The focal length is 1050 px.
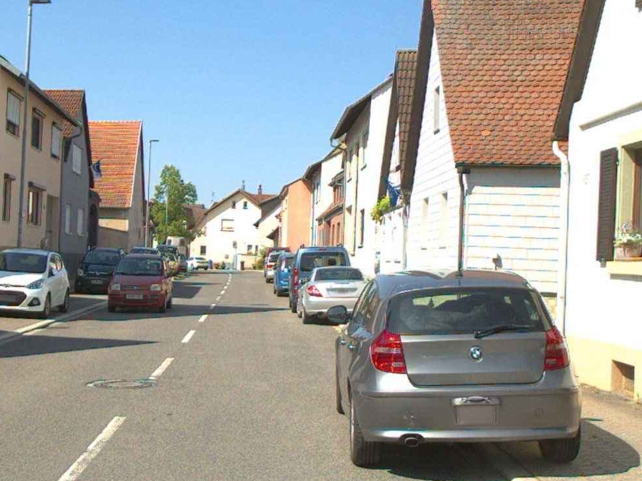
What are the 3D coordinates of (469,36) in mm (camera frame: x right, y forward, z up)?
(3259, 23454, 4281)

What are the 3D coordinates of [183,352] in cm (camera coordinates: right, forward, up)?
(-223, 1698, -173)

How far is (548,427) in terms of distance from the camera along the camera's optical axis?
7488mm

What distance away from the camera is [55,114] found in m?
45.2

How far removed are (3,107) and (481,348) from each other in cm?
3070

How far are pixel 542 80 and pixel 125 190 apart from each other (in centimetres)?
5806

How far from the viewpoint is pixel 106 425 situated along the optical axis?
955 centimetres

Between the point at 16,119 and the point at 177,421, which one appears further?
the point at 16,119

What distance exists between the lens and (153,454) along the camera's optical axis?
8.33 metres

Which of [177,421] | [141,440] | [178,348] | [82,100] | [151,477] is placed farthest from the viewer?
[82,100]

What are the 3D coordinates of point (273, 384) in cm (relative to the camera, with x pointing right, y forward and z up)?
(-57, 1272, -167)

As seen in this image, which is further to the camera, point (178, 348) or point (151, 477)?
point (178, 348)

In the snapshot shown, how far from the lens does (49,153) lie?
44120mm

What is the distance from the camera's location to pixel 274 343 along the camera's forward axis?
19.1 m

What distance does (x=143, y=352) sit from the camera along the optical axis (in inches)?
665

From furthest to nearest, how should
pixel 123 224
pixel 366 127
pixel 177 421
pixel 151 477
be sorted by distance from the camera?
1. pixel 123 224
2. pixel 366 127
3. pixel 177 421
4. pixel 151 477

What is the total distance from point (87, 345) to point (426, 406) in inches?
457

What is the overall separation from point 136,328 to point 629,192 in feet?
40.0

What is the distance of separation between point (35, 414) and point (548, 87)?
15003 mm

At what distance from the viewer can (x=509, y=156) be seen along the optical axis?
20.9 m

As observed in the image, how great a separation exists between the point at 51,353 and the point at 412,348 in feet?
33.6

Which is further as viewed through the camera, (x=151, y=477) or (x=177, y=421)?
(x=177, y=421)

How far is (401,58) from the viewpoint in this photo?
3243cm
